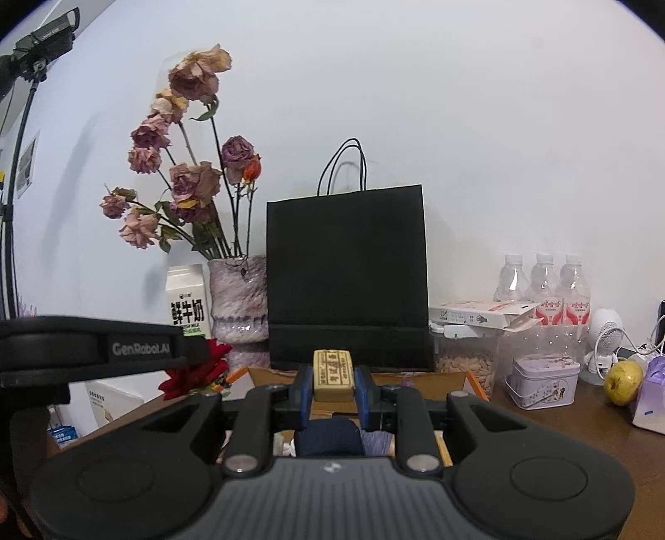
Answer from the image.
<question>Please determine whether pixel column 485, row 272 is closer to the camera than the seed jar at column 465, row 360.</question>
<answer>No</answer>
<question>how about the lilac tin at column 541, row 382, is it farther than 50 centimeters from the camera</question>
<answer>No</answer>
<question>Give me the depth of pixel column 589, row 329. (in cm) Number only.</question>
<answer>41.0</answer>
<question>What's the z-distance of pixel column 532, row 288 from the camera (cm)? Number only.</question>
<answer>46.5</answer>
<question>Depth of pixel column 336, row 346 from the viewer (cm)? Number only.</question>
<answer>47.6</answer>
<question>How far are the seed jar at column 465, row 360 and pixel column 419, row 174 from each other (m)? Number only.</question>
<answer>0.331</answer>
